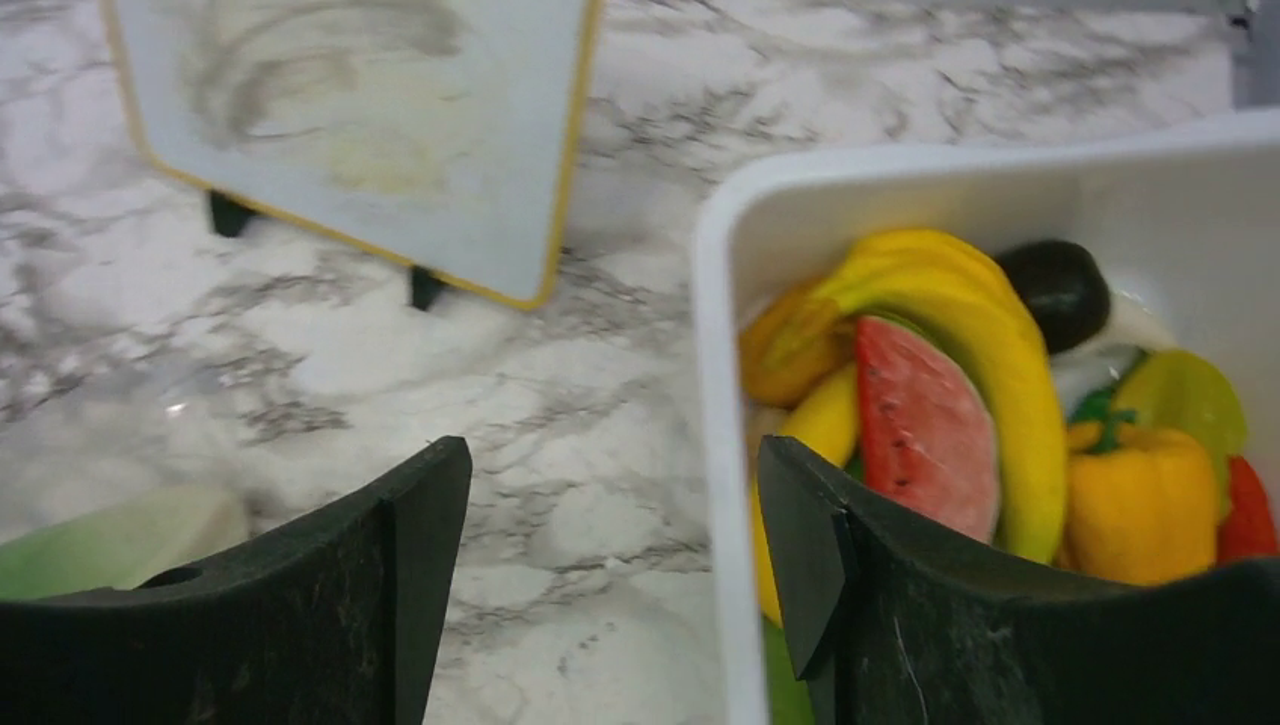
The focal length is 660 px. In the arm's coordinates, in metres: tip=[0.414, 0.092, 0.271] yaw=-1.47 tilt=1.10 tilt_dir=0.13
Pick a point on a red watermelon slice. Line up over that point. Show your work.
Red watermelon slice: pixel (926, 444)
Spot straight below the gripper: (656, 488)
Gap right in the picture ≈ 0.128 m
Gap up in the picture ≈ 0.015 m
Picture right, in the arm's axes = (cos(yaw), sin(yaw)) = (cos(-1.47), sin(-1.47)) = (0.101, -0.995)
Picture up, in the arm's axes = (-sin(yaw), cos(yaw)) = (0.995, 0.101)
Move = gap right · picture right + gap up · picture up = 0.128 · (0.101, -0.995) + 0.015 · (0.995, 0.101) = (0.028, -0.126) m
Target = tip + move = (0.414, 0.092) + (0.028, -0.126) = (0.442, -0.034) m
Distance to move = √(0.028² + (-0.126)²) = 0.129 m
Lined up to begin with (within 0.02 m)? 0.129 ≥ 0.02, so no
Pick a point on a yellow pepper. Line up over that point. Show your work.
Yellow pepper: pixel (1140, 536)
Spot straight below the gripper: (656, 488)
Gap right in the picture ≈ 0.221 m
Gap up in the picture ≈ -0.028 m
Picture right, in the arm's axes = (cos(yaw), sin(yaw)) = (cos(-1.47), sin(-1.47)) = (0.101, -0.995)
Picture up, in the arm's axes = (-sin(yaw), cos(yaw)) = (0.995, 0.101)
Move = gap right · picture right + gap up · picture up = 0.221 · (0.101, -0.995) + (-0.028) · (0.995, 0.101) = (-0.006, -0.223) m
Target = tip + move = (0.414, 0.092) + (-0.006, -0.223) = (0.408, -0.131) m
Distance to move = √((-0.006)² + (-0.223)²) = 0.223 m
Lined up to begin with (within 0.02 m)? 0.223 ≥ 0.02, so no
